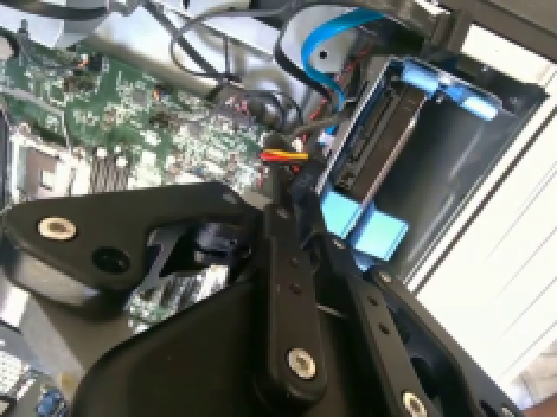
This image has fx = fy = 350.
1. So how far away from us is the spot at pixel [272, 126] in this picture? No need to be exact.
32 cm.
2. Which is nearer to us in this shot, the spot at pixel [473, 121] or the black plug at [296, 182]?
The black plug at [296, 182].
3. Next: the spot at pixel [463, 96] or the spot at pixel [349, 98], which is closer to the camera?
The spot at pixel [463, 96].
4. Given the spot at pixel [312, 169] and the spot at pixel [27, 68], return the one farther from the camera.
The spot at pixel [27, 68].
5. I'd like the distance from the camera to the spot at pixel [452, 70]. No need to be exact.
16 cm.
